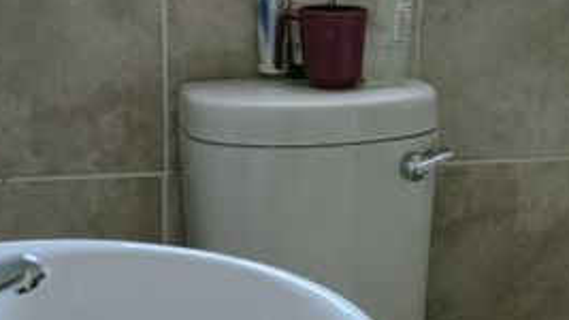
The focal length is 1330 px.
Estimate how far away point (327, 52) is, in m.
1.650
